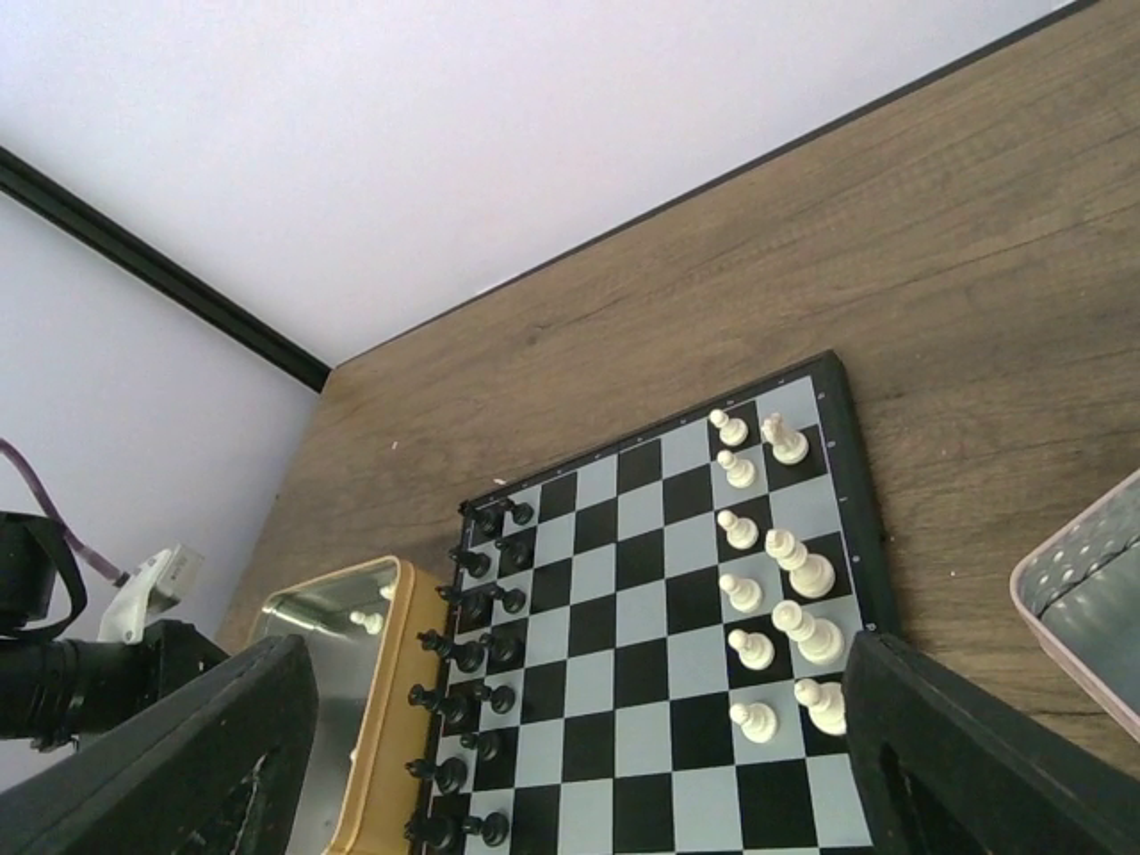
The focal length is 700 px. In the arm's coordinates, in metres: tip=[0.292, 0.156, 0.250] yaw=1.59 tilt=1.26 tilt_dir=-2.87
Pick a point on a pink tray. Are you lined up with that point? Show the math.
Pink tray: pixel (1091, 588)
Where the gripper would land if it went straight down: below the image
Error right in the image ~ 0.065 m
Error up in the image ~ 0.093 m
Image right, in the arm's axes = (cos(yaw), sin(yaw)) = (cos(1.59), sin(1.59)) = (-0.019, 1.000)
Image up, in the arm's axes = (-sin(yaw), cos(yaw)) = (-1.000, -0.019)
Move = error right * image right + error up * image up = 0.065 * (-0.019, 1.000) + 0.093 * (-1.000, -0.019) = (-0.094, 0.063) m
Goal = tip + move = (0.292, 0.156) + (-0.094, 0.063) = (0.198, 0.219) m
Distance to move = sqrt((-0.094)**2 + 0.063**2) = 0.113 m
Lined up (within 0.02 m)? 0.113 >= 0.02, so no
